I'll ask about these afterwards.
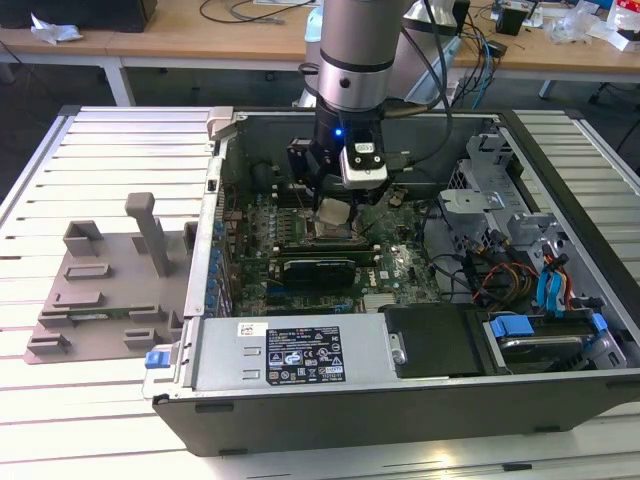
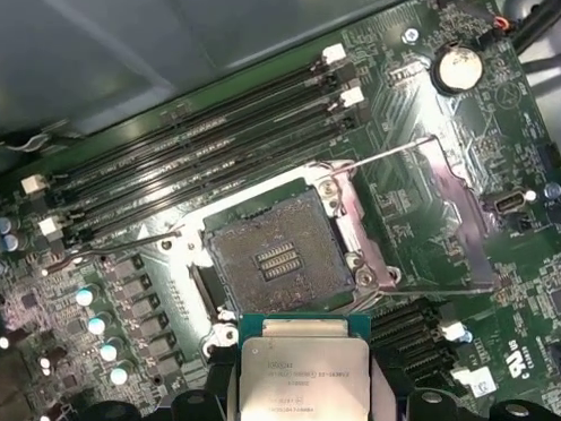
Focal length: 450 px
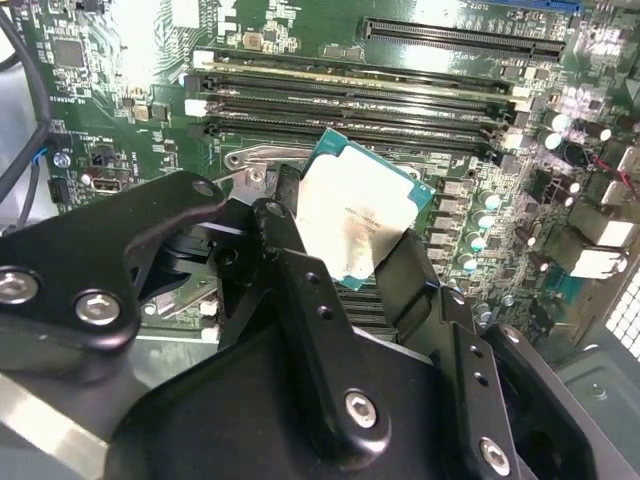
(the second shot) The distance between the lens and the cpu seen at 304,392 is 5.8 in.
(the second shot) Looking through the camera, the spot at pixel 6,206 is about 8.7 in away.
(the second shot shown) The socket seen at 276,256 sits 8.6 in from the camera.
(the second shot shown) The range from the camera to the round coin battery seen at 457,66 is 8.1 in.
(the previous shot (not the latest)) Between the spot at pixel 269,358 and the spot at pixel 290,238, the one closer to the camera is the spot at pixel 269,358.
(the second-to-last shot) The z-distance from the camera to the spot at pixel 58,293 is 8.8 in.
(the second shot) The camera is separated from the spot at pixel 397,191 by 8.5 in.
